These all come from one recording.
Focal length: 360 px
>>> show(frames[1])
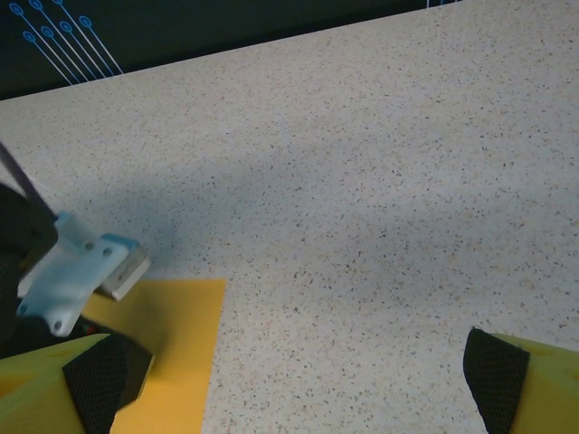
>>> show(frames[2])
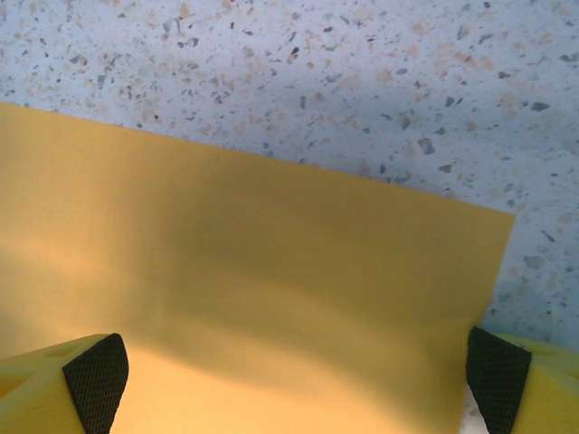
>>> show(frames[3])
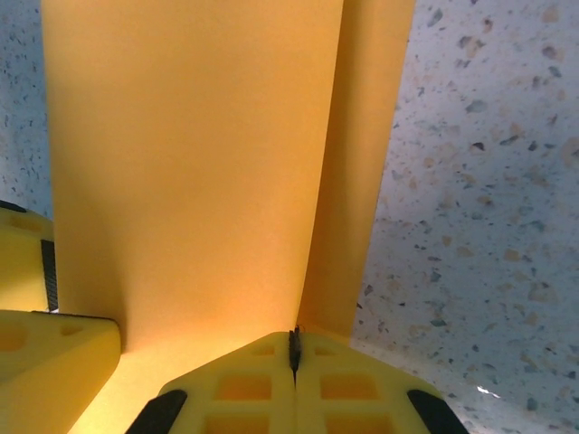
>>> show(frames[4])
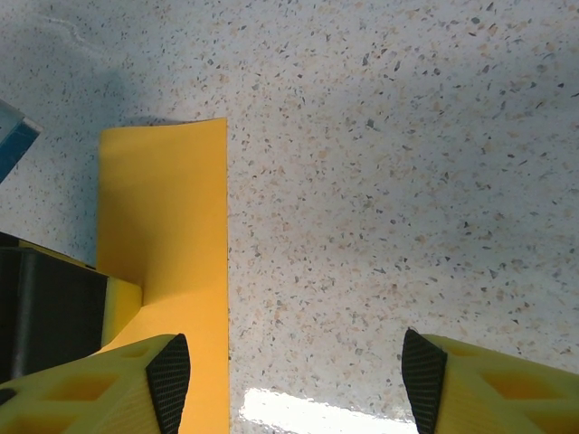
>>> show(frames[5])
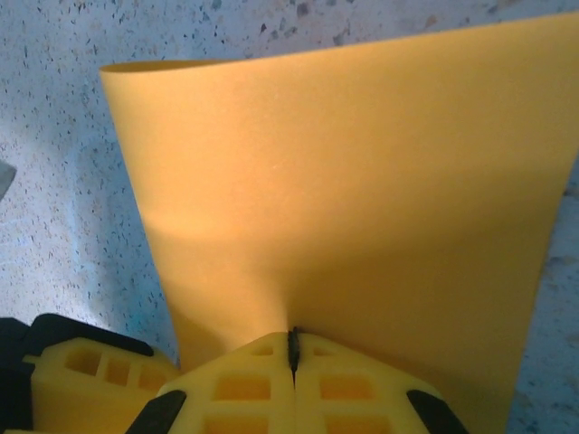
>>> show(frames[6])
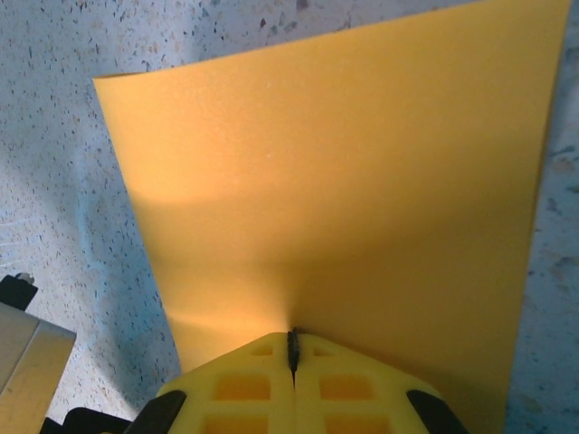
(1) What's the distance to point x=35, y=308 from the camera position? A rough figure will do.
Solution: 25 cm.
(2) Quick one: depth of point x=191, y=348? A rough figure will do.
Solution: 12 cm.
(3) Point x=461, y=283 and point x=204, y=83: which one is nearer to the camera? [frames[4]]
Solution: Point x=461, y=283.
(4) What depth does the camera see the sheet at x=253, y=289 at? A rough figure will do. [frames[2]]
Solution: 11 cm.
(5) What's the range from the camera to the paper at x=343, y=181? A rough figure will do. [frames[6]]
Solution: 7 cm.
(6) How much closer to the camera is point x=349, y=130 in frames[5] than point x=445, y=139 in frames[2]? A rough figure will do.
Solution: 2 cm.
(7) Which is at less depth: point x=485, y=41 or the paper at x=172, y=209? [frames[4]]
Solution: Point x=485, y=41.
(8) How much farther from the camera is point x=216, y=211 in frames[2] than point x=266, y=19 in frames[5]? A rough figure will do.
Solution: 2 cm.
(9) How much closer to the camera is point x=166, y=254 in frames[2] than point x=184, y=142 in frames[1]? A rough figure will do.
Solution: 35 cm.
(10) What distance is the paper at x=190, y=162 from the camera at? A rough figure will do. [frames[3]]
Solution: 9 cm.
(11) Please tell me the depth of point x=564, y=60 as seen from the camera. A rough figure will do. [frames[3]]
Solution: 7 cm.
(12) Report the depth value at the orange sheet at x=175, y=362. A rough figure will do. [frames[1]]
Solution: 31 cm.
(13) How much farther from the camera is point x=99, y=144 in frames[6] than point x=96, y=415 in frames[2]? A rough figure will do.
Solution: 6 cm.
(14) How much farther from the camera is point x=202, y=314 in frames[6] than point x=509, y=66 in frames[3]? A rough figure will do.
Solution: 4 cm.
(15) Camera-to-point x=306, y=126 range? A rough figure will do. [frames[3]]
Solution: 9 cm.
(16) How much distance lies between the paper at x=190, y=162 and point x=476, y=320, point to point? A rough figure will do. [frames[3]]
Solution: 8 cm.
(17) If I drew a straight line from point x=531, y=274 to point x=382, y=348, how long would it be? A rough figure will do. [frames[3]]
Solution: 4 cm.
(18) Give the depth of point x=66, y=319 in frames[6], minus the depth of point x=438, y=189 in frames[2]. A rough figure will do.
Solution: 12 cm.
